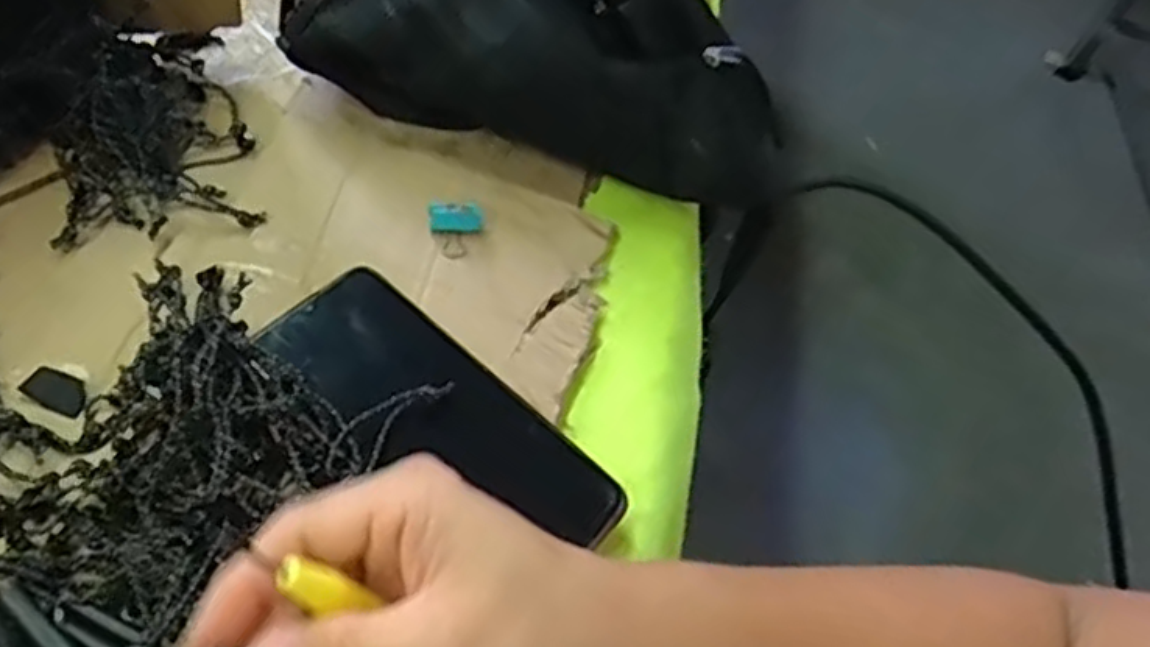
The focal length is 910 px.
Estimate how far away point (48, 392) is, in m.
0.368
